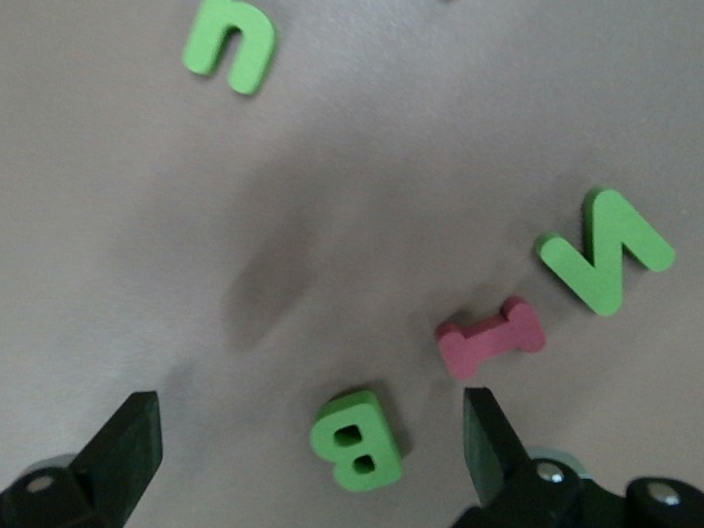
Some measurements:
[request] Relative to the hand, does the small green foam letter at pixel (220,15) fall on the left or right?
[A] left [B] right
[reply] [A]
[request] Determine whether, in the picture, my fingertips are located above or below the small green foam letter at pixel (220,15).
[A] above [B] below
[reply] [B]
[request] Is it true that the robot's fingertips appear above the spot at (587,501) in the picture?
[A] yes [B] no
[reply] [A]
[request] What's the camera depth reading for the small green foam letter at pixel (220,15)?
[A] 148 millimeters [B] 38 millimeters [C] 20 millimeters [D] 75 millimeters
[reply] [A]
